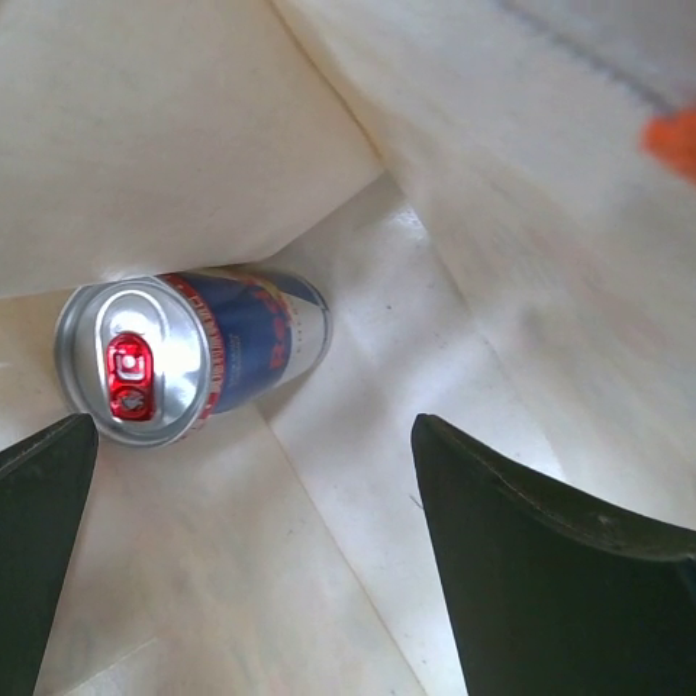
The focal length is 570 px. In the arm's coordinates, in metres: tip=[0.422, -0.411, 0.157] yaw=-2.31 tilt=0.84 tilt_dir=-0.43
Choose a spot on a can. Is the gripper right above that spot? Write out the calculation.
Can: pixel (158, 354)
Going straight down, the gripper lands at: (349, 373)
Offset right in the image ≈ -0.028 m
Offset up in the image ≈ 0.018 m
Image right, in the arm's axes = (cos(yaw), sin(yaw)) = (cos(-2.31), sin(-2.31)) = (-0.674, -0.739)
Image up, in the arm's axes = (-sin(yaw), cos(yaw)) = (0.739, -0.674)
Move = offset right * image right + offset up * image up = -0.028 * (-0.674, -0.739) + 0.018 * (0.739, -0.674) = (0.032, 0.009) m
Target = tip + move = (0.422, -0.411) + (0.032, 0.009) = (0.454, -0.402) m
Length of the move = sqrt(0.032^2 + 0.009^2) = 0.033 m
Lined up (within 0.02 m)? 0.033 >= 0.02, so no
